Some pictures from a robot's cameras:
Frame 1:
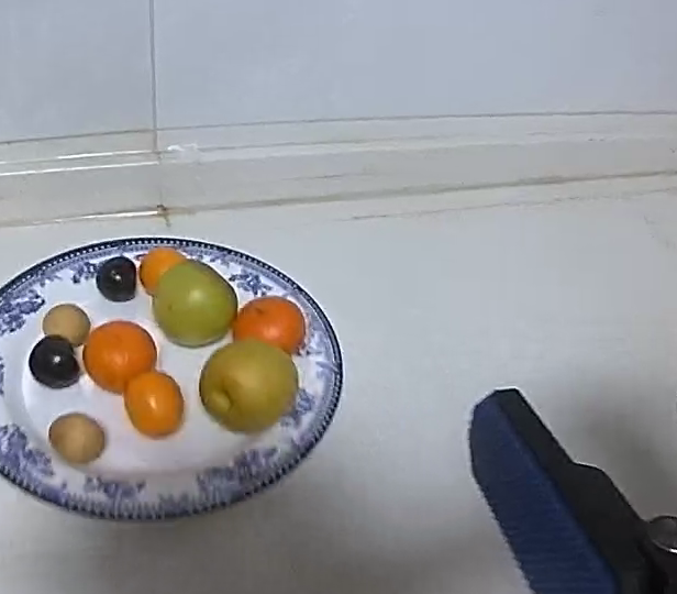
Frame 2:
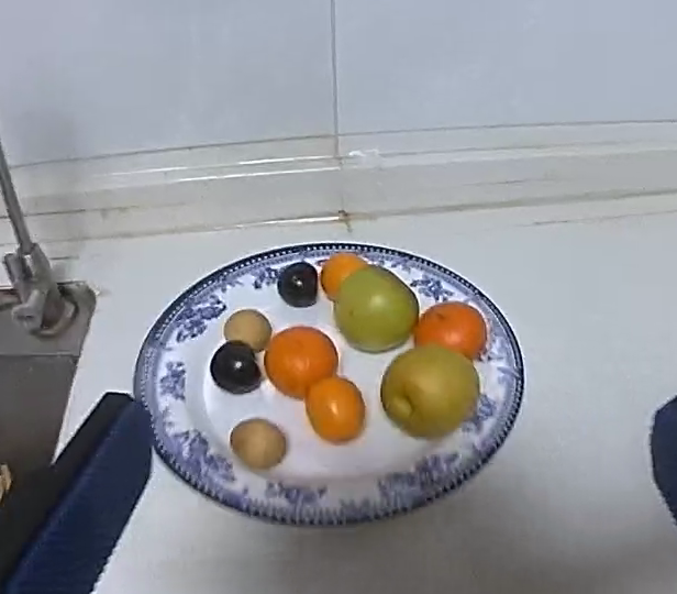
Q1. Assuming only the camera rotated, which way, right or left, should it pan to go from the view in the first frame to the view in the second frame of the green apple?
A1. left

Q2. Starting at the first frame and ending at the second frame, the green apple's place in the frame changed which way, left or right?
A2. right

